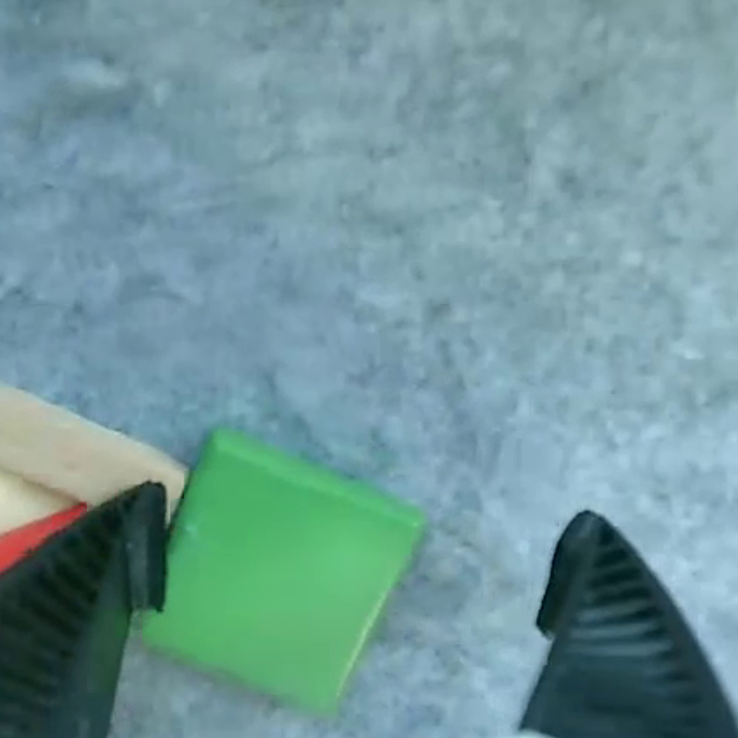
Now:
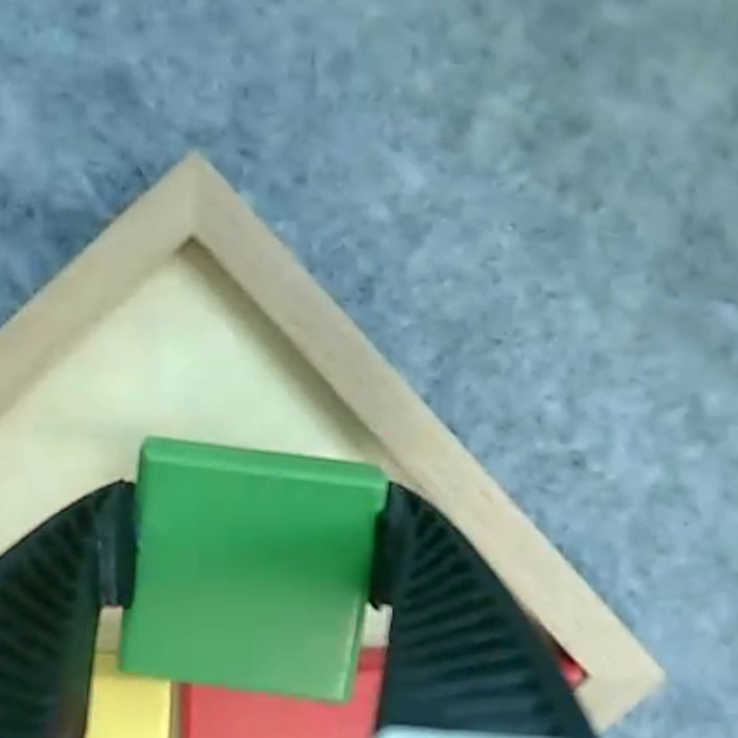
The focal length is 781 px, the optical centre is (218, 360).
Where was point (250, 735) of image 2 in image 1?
out of view
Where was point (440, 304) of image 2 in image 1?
out of view
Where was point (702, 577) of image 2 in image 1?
[214, 361]
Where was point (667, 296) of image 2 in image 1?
[30, 79]
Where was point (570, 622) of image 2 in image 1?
[55, 470]
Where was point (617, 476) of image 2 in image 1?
[74, 295]
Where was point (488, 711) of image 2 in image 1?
on the gripper
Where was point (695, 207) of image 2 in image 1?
out of view
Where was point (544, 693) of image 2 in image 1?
on the gripper
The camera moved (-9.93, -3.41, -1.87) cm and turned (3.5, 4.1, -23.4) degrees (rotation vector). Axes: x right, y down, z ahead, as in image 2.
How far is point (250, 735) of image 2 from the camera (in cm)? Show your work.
In image 1: out of view, so can't triangulate
Depth ≈ 13.3 cm
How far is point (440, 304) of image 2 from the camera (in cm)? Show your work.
In image 1: out of view, so can't triangulate
Depth ≈ 14.0 cm
